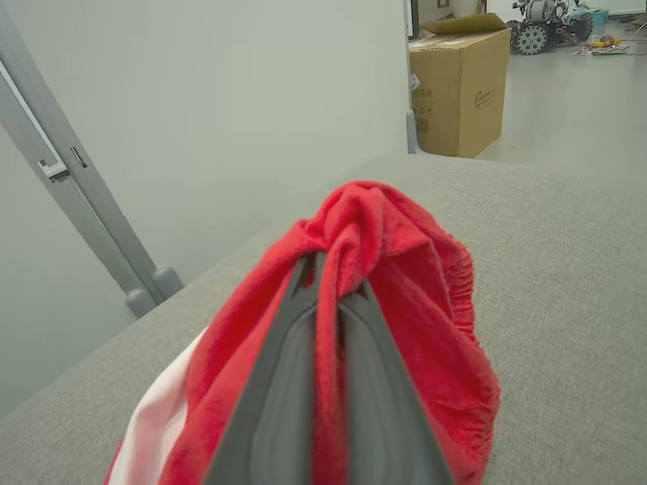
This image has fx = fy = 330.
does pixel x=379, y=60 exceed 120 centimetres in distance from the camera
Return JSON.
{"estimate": false}
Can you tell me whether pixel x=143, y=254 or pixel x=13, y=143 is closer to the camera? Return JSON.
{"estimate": "pixel x=13, y=143"}
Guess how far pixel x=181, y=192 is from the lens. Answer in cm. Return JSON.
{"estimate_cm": 60.3}
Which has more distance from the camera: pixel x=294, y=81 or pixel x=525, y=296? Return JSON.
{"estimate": "pixel x=294, y=81"}
